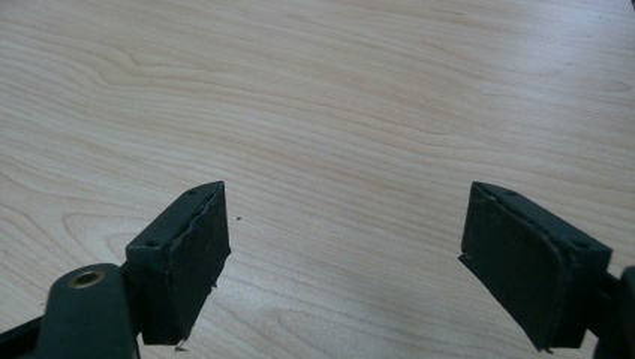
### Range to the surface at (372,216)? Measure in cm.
15.3 centimetres.

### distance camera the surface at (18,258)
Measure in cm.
14.1 centimetres.

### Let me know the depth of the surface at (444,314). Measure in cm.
12.7 centimetres.

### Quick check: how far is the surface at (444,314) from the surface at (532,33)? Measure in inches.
9.5 inches.

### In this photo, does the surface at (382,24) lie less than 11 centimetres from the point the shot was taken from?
No.

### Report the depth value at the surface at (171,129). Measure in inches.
7.4 inches.

